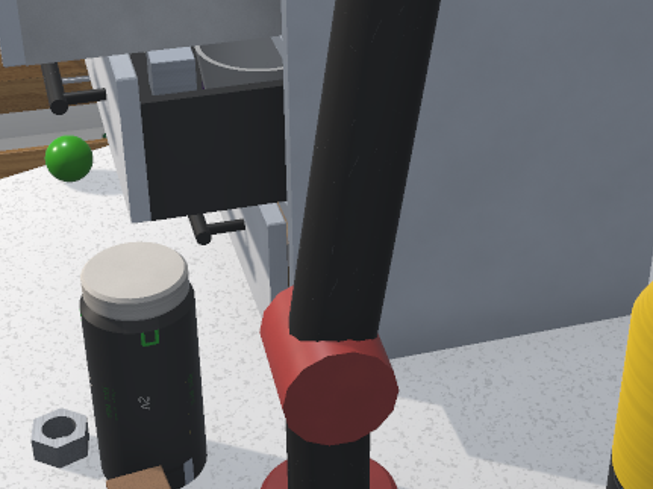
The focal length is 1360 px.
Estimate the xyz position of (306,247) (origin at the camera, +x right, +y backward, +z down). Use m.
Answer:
(-0.010, -0.661, 0.001)

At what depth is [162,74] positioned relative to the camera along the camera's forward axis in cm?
94.1

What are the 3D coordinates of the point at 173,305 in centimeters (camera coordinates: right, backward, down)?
(-8.3, -74.2, 3.3)

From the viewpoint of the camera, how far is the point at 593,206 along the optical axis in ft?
2.921

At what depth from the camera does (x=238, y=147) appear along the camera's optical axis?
2.685ft

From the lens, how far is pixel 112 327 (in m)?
0.738

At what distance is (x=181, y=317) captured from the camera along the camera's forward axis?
748 mm

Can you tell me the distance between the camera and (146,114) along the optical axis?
2.592 ft

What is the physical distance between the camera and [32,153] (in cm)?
244.8

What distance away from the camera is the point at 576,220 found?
0.893 metres

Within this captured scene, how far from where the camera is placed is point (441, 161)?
83.8cm

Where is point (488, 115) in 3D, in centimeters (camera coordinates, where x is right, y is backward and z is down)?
(9.9, -82.9, -7.9)
